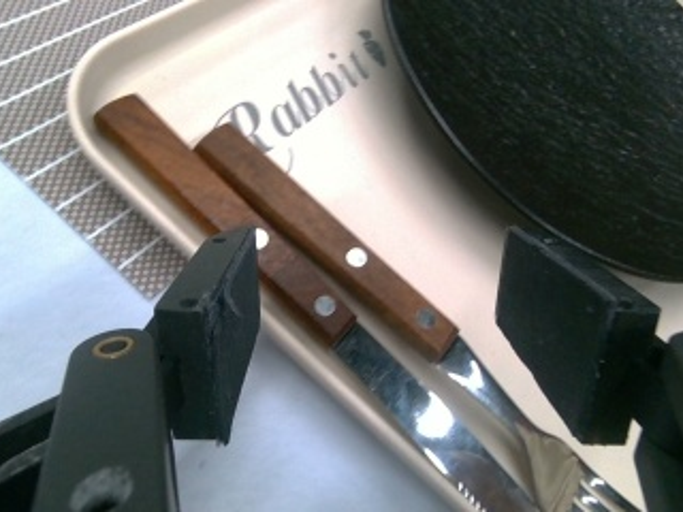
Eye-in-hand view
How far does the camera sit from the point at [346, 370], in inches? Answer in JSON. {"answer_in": 5.3}
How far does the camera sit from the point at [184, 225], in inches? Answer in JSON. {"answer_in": 5.3}
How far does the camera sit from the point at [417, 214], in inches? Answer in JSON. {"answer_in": 6.8}
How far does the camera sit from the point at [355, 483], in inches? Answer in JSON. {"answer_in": 5.2}
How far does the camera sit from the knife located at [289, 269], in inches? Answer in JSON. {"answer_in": 5.3}
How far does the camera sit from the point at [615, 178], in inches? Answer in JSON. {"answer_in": 7.9}
